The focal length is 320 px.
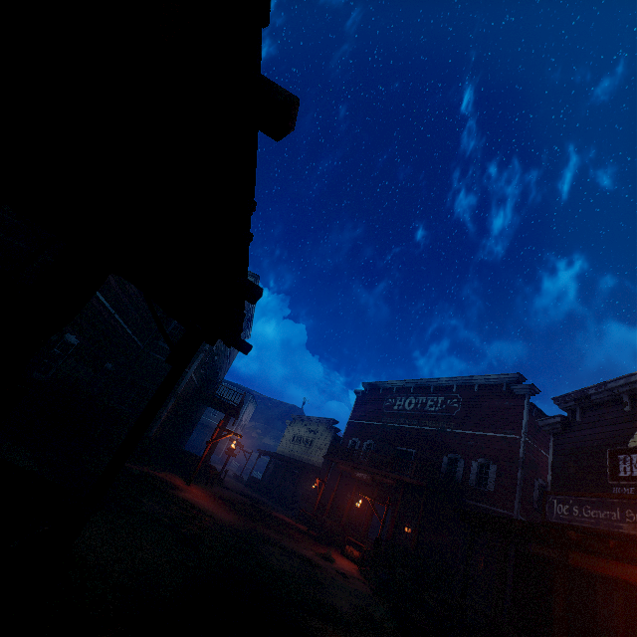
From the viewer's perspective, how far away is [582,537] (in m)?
7.63

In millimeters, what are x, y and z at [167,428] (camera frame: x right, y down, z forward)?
(-8921, 6507, 18844)

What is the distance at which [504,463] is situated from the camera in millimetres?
17781

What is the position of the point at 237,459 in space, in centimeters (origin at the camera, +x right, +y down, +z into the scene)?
(-1615, 2804, 6341)

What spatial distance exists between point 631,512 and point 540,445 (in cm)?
1351

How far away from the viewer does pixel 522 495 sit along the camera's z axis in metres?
16.5

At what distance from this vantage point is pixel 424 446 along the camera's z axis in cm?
2248

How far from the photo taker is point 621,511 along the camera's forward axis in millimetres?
7090

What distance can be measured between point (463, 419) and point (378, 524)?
52.6 feet

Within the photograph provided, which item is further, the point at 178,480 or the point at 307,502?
the point at 307,502

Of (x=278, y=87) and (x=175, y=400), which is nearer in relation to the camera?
(x=278, y=87)

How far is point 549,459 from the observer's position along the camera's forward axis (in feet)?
40.6

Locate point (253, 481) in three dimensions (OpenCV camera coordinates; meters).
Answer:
(-7.06, 17.63, 34.50)

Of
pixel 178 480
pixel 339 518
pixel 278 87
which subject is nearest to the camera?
pixel 278 87

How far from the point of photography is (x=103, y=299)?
12.2 meters

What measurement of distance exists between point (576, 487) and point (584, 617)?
3897 millimetres

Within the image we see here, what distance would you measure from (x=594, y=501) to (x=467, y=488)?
12.2 meters

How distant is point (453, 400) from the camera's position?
22781 millimetres

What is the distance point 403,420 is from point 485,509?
8.73 meters

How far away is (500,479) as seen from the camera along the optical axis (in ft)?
57.4

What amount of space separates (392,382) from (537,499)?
13012mm

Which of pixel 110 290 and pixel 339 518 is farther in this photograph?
pixel 339 518

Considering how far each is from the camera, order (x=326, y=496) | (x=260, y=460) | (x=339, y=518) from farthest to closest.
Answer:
1. (x=260, y=460)
2. (x=326, y=496)
3. (x=339, y=518)
